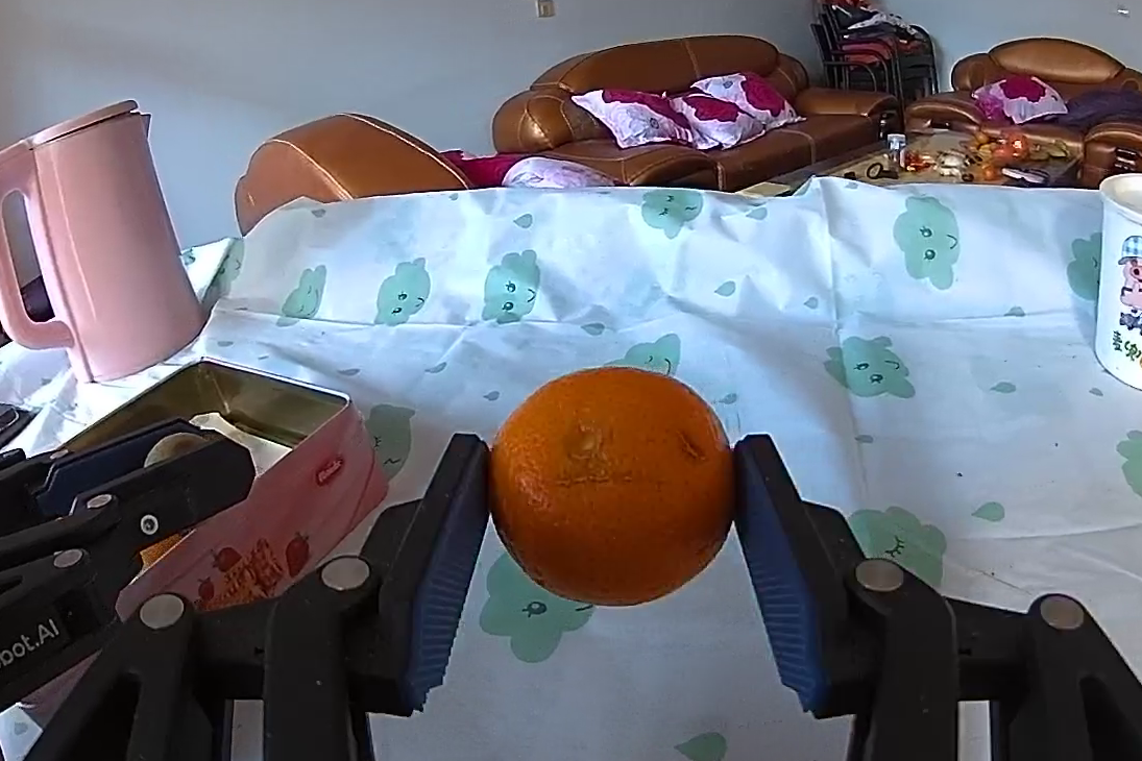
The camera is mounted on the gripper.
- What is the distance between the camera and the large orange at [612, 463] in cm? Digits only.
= 10.3
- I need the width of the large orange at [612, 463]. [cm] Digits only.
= 4.2
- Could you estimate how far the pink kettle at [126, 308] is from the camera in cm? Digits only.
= 41.6
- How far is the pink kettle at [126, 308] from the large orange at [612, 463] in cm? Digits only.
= 50.2
